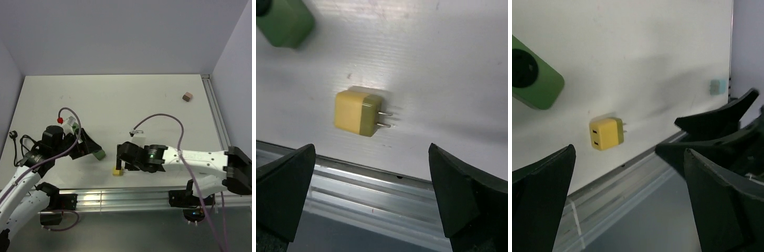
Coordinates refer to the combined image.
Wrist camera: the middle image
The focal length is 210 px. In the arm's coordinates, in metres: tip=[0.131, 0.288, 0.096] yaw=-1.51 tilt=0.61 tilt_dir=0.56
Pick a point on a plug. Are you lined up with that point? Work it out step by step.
Plug: at (358, 113)
Where the gripper would land if lowered straight down: (398, 117)
Gap right in the image: about -0.036 m
Gap up in the image: about 0.008 m
Image right, in the arm's axes = (cos(yaw), sin(yaw)) = (cos(-1.51), sin(-1.51)) = (0.061, -0.998)
Image up, in the arm's axes = (-sin(yaw), cos(yaw)) = (0.998, 0.061)
Move = gap right * image right + gap up * image up = -0.036 * (0.061, -0.998) + 0.008 * (0.998, 0.061) = (0.006, 0.036) m
Goal = tip + move = (0.131, 0.288) + (0.006, 0.036) = (0.137, 0.324) m
Distance to move = sqrt(0.006^2 + 0.036^2) = 0.036 m
Lined up (within 0.02 m)? 0.036 >= 0.02, so no
